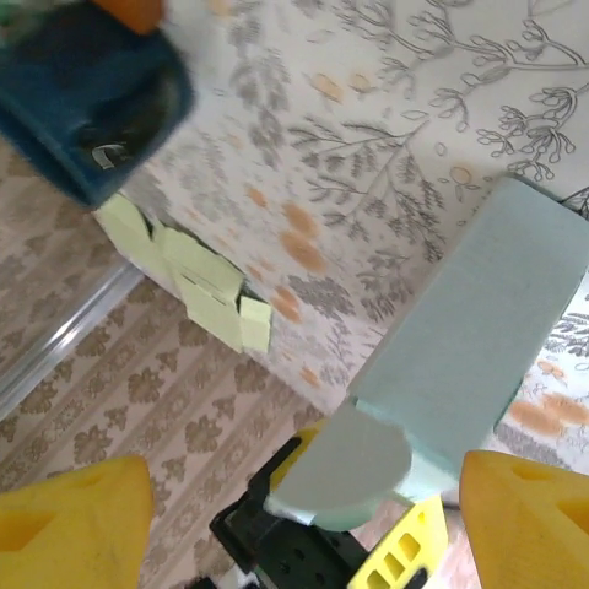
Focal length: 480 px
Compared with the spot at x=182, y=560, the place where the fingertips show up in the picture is higher.
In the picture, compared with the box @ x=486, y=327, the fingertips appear lower.
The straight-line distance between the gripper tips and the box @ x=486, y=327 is 8.4 cm.
